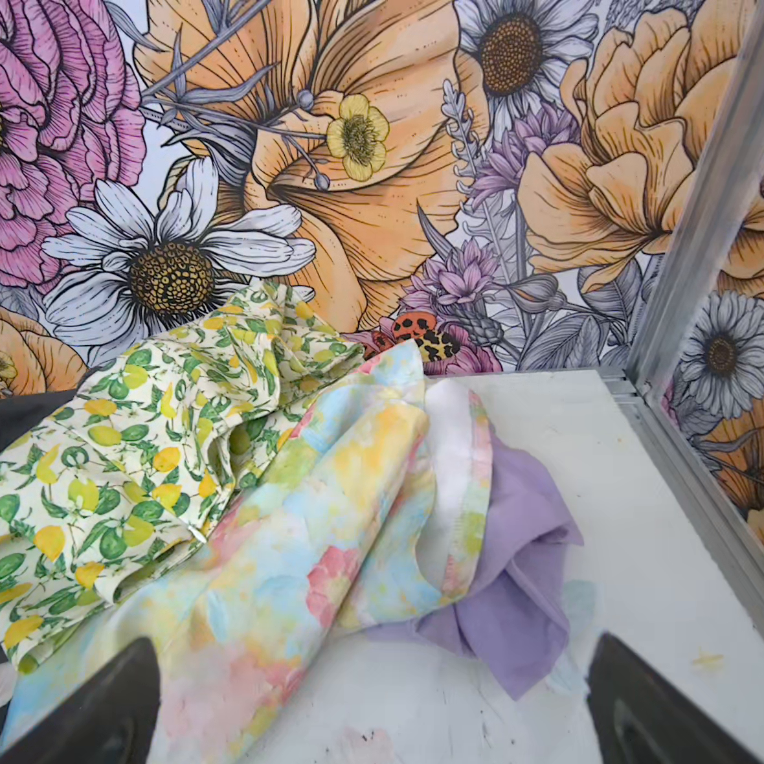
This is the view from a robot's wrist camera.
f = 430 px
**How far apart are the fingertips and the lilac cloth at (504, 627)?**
21.3cm

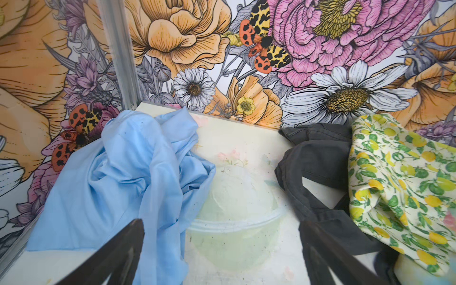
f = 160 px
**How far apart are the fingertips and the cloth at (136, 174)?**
20.5cm

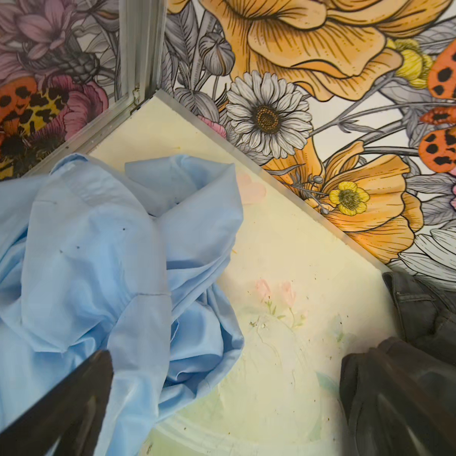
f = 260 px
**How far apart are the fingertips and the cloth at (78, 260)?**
12.7cm

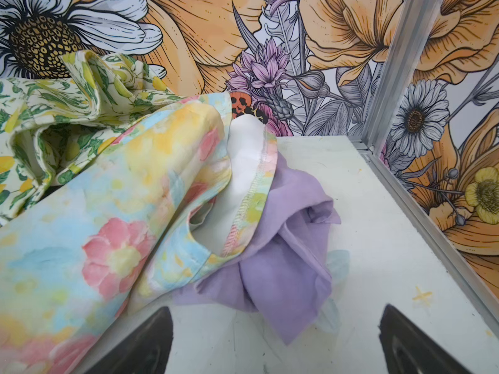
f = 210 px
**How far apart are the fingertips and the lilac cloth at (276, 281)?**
6.4cm

